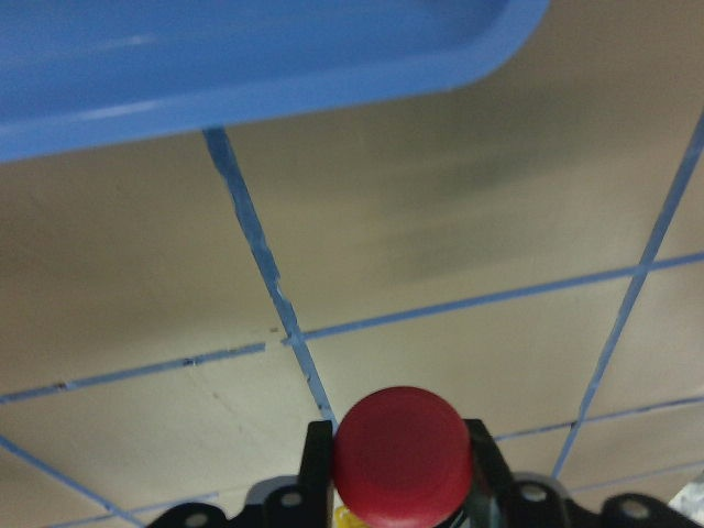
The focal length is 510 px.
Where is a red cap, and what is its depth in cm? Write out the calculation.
Location: (402, 470)
Edge pixels: (333, 457), (470, 457)
Apparent size = 470 - 333 = 137 px
Physical size ≈ 3.5 cm
Distance from the camera = focal length × physical size / apparent size = 510 × 3.5 / 137 = 13.0 cm
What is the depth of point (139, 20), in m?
0.167
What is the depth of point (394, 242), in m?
0.276
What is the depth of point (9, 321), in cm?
28.3
